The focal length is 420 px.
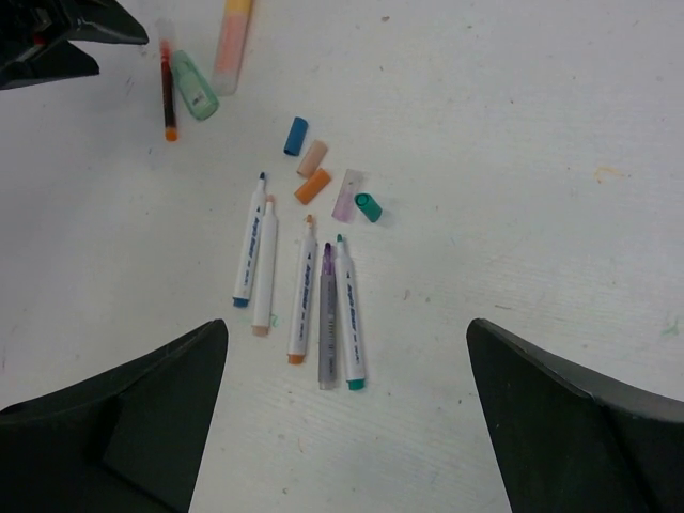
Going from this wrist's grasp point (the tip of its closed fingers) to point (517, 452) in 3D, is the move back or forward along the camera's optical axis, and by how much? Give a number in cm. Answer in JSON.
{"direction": "back", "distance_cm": 4.3}

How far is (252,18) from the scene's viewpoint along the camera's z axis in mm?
397

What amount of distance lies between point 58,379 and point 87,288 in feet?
0.283

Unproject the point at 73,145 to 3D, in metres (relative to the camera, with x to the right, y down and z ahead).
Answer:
(-0.295, -0.125, 0.441)

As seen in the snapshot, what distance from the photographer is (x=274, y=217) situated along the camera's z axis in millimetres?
336

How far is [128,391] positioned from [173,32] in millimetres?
455

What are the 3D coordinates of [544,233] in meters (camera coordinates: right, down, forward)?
(0.126, -0.019, 0.273)

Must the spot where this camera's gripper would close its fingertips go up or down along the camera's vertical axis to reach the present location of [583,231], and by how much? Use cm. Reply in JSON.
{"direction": "up", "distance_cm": 3.8}

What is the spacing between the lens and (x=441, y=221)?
0.971ft

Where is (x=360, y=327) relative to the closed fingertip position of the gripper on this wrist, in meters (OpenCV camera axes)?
(0.009, 0.028, 0.149)

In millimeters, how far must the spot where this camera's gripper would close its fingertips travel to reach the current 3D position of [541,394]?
72

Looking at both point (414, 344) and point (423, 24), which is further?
point (423, 24)

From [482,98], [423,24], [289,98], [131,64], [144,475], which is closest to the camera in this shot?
[144,475]

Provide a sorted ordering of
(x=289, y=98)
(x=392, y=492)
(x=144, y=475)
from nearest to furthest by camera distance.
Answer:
1. (x=144, y=475)
2. (x=392, y=492)
3. (x=289, y=98)

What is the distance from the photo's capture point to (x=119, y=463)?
80mm

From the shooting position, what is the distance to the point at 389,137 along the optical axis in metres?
0.324

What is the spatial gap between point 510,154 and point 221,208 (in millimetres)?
234

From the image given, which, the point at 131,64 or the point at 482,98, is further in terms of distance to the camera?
the point at 131,64

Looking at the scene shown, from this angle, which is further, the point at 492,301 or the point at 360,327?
the point at 360,327

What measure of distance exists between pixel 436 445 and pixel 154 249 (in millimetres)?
285

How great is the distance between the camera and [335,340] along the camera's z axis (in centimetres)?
29.9

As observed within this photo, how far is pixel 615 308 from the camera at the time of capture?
250 millimetres

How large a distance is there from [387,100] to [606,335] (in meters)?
0.227

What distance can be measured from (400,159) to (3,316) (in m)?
0.424

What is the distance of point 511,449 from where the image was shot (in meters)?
0.110

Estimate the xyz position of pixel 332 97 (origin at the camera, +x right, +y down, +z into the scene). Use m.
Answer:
(-0.015, -0.137, 0.348)

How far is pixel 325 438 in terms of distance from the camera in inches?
11.40
